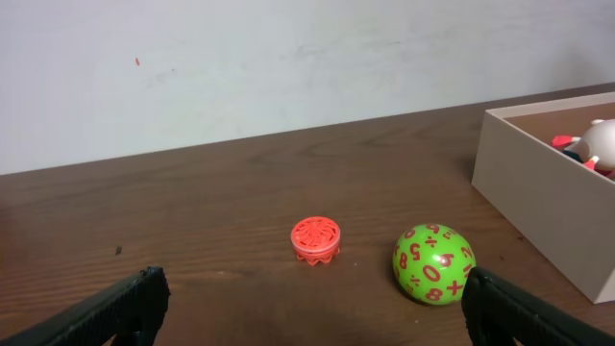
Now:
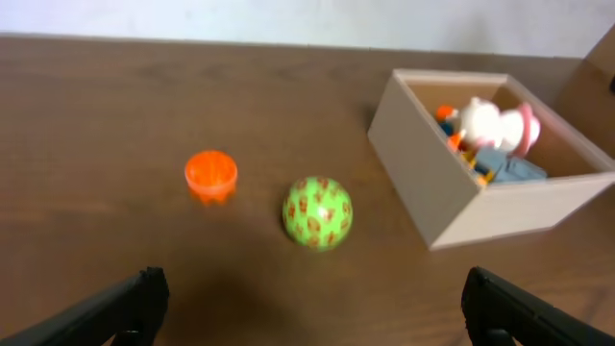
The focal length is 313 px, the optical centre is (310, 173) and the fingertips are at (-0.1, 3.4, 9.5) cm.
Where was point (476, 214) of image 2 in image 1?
out of view
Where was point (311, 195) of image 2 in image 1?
[423, 242]
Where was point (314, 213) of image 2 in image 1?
[429, 260]
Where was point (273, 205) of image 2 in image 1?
[380, 262]
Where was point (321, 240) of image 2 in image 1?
[444, 293]
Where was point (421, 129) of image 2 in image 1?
[540, 153]
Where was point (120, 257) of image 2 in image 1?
[238, 319]
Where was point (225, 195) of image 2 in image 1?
[331, 256]
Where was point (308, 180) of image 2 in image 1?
[416, 228]
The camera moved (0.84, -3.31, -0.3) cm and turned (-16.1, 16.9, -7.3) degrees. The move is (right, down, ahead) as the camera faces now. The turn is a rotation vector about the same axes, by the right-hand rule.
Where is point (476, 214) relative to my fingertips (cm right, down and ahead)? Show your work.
Same point in image 1: out of view, so can't triangulate
Depth by eye: about 29.1 cm
Right of the camera: about 15.6 cm
Down from the camera: about 3.9 cm
Offset = (right, down, depth) - fingertips = (15.6, 3.9, 29.1) - (-0.1, 3.4, 9.5) = (15.7, 0.5, 19.6) cm
Between the fingers? no
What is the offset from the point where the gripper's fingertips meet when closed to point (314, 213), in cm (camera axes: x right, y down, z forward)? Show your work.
Same point in image 1: (429, 260)
Lens distortion: small
With the camera's turn undone = (429, 260) rotated by (16.1, -16.9, 7.3) degrees = (323, 175)
Shift in y = 175 - 213 = -38 px
Pixels from centre = 175 - 173 = 2 px
Depth = (focal length * move down - pixels from centre * move ahead) / shift = (313 * (-3.31) - 2 * (-0.3)) / (-38) = (-1036.03 - (-0.6)) / (-38) = -1035.43 / (-38) = 27.2 cm
Right of the camera = (x - centre x) * depth / focal length = (314 - 310) * 27.2 / 313 = 0.3 cm
Down from the camera = (y - centre y) * depth / focal length = (213 - 173) * 27.2 / 313 = 3.5 cm
Offset = (right, down, depth) - fingertips = (0.3, 3.5, 27.2) - (-0.1, 3.4, 9.5) = (0.4, 0.1, 17.7) cm
Between the fingers? no
